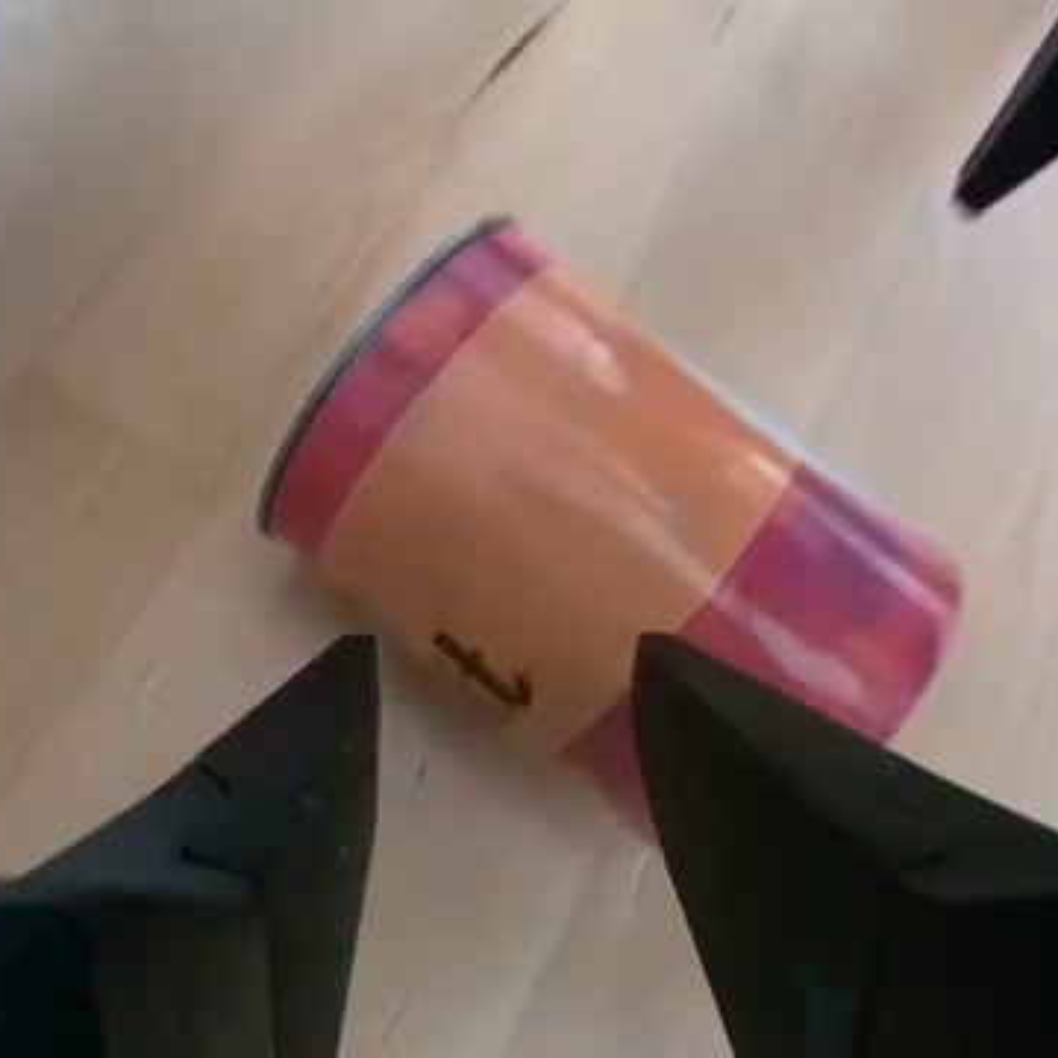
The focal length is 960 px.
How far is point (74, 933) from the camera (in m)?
0.034
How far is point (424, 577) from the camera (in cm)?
13.3
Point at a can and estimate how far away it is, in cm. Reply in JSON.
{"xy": [621, 545], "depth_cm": 12.3}
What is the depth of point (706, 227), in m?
0.211
